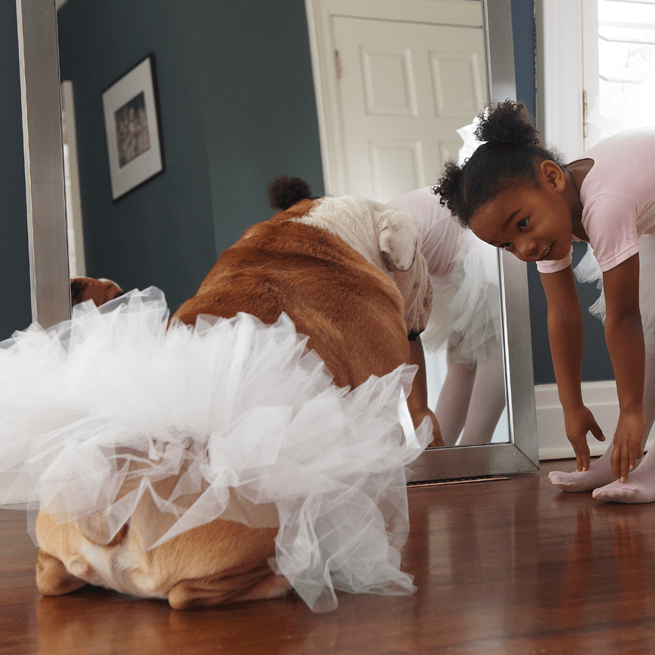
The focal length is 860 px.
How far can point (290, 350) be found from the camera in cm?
118

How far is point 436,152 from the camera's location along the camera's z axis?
172cm

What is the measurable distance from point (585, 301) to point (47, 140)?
3.67ft

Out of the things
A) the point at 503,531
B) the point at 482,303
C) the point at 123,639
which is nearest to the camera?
the point at 123,639

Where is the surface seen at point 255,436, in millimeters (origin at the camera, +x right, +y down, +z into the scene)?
(-90, 136, 1075)

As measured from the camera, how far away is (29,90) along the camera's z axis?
66.2 inches

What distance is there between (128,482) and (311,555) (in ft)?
0.84

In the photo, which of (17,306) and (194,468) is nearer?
(194,468)

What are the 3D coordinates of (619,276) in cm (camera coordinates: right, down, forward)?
(53, -9, 158)

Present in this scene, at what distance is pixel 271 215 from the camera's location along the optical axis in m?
1.61

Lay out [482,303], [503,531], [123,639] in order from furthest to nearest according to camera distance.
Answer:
[482,303], [503,531], [123,639]

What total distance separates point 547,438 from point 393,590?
0.84 m

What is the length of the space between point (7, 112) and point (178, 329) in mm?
765

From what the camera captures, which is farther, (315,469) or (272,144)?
(272,144)

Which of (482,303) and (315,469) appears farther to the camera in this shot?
(482,303)

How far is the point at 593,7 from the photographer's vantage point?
1.76 meters

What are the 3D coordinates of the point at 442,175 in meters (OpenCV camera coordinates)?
(0.23, -0.30, 1.69)

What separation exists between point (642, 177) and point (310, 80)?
653 millimetres

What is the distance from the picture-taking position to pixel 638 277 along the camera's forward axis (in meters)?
1.57

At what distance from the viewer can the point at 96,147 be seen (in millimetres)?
1673

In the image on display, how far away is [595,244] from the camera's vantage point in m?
1.58

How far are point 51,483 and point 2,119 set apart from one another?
2.87 ft

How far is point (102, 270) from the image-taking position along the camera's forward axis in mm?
1723
